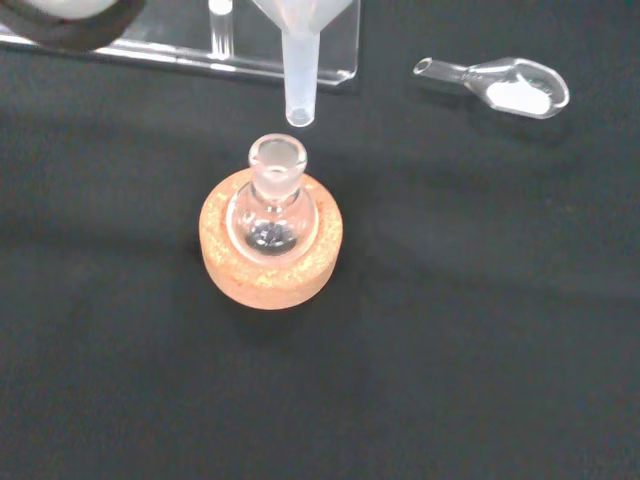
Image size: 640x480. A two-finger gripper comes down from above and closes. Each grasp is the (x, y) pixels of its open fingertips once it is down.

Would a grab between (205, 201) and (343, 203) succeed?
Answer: Yes

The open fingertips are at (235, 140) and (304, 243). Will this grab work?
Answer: Yes

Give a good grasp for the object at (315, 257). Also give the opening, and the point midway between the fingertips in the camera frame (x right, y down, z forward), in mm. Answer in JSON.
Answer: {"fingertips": [[189, 228], [350, 164]], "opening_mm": 90, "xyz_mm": [-25, -23, 306]}

